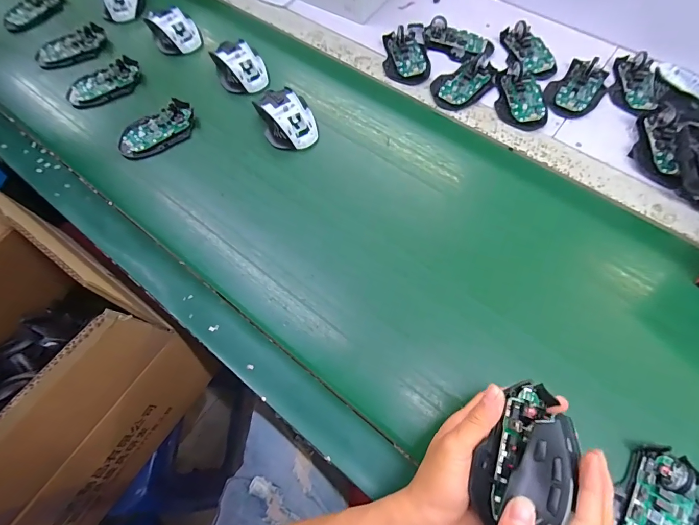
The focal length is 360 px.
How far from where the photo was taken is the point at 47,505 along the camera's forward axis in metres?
0.449

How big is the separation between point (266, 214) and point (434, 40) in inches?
16.31

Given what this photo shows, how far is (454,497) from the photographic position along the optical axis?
26.6cm

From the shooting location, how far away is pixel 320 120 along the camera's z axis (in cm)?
52.3

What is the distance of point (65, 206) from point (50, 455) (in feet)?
0.993

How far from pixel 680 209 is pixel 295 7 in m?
0.679

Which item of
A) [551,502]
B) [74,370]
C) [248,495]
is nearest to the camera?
[551,502]

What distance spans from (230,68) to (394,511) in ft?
1.974

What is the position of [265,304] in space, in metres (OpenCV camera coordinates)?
(-0.098, 0.049, 0.418)

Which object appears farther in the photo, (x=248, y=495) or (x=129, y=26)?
(x=129, y=26)

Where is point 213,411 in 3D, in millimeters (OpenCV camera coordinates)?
(-393, 430, 1033)

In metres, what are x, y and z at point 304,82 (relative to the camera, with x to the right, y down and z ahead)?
(-0.072, -0.284, 0.565)

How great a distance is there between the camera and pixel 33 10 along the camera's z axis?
654mm

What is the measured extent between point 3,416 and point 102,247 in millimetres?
203

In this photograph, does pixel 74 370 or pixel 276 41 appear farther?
pixel 276 41

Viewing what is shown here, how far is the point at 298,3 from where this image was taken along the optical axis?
65.3 centimetres

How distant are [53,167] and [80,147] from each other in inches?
1.87

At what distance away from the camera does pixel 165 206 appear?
0.480 metres

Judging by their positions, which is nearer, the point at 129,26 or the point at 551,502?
the point at 551,502

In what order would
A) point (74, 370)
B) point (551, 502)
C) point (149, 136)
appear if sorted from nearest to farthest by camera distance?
point (551, 502)
point (74, 370)
point (149, 136)

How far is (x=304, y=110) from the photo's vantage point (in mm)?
513

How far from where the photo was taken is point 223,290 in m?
0.431

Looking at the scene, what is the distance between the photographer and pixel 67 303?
712 millimetres
